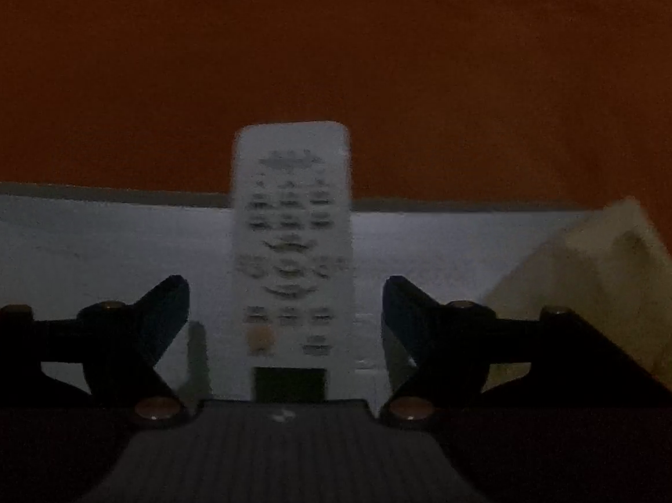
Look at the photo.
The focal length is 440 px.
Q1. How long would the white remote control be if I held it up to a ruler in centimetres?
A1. 9.5 centimeters

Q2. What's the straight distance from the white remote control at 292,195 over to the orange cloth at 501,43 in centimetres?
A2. 18.8 centimeters

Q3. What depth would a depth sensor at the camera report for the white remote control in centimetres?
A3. 16.5 centimeters

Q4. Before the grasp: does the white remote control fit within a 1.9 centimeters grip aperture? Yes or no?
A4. no

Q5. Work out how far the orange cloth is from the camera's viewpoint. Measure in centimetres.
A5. 25.0 centimeters

